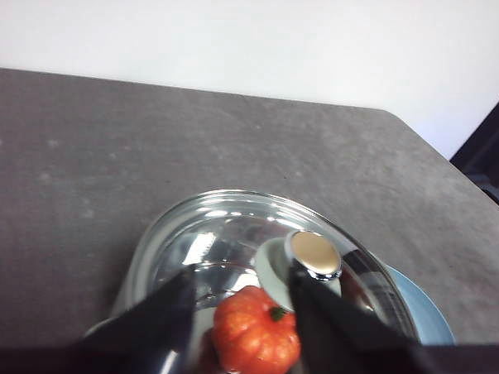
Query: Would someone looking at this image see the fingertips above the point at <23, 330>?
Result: yes
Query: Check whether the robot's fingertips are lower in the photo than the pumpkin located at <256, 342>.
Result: no
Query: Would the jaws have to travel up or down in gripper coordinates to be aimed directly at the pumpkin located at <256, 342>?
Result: down
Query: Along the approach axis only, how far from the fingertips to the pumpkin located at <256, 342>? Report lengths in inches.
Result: 5.0 in
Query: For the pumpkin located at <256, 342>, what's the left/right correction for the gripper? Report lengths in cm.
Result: right: 1.1 cm
